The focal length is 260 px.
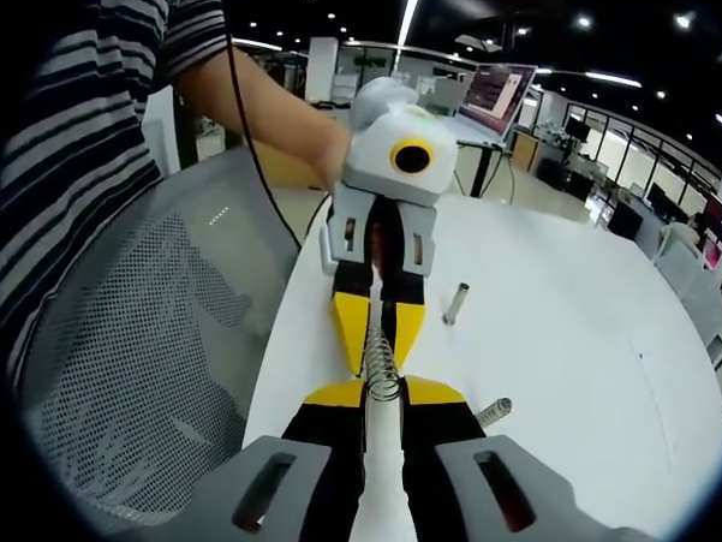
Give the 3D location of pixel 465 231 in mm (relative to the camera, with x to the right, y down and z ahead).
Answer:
(202, -77, 461)

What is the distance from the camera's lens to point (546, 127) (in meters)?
3.567

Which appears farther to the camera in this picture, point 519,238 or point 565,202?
point 565,202

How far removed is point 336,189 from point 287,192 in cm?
248.4

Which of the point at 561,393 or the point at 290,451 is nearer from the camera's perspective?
the point at 290,451

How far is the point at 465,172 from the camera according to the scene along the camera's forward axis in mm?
3099

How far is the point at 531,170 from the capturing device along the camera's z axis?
12.577ft

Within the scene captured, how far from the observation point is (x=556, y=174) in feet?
11.492

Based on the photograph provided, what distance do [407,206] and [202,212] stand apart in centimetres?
20.8

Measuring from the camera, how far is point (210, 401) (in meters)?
0.189

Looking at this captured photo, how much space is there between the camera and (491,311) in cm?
30.4

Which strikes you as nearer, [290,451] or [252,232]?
[290,451]

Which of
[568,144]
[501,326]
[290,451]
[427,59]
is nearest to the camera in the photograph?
[290,451]

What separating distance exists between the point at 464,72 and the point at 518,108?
5.482 m

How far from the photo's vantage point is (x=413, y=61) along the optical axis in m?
3.952

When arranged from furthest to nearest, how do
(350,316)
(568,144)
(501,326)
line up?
(568,144), (501,326), (350,316)

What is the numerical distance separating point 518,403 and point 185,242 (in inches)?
14.81

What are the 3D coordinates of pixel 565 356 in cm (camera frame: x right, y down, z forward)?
(26.9, 11.5, 24.3)

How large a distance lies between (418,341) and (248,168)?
0.294 metres

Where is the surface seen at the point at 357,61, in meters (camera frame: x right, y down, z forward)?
(-0.150, -4.467, 4.096)

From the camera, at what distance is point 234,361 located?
0.764 ft

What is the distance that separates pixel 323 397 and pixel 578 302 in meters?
0.458

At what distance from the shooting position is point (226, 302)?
0.804 feet
